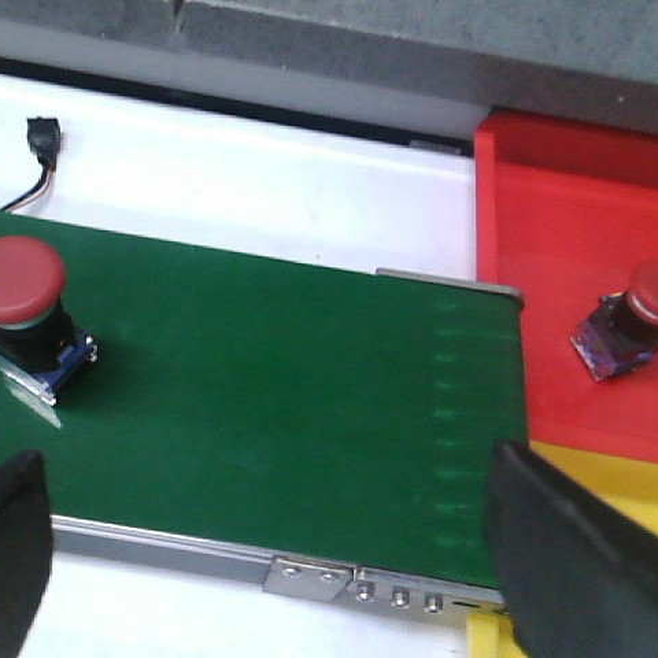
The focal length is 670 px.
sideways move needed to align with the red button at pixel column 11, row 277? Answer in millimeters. left by 96
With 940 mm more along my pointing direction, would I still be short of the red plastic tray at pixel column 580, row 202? No.
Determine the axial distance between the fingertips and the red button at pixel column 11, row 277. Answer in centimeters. 13.8
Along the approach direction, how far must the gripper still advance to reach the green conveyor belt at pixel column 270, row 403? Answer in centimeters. 18.0
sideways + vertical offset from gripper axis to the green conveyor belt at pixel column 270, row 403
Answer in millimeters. left by 1, down by 78
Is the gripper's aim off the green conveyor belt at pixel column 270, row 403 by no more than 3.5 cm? No.
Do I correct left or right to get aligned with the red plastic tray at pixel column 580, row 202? right
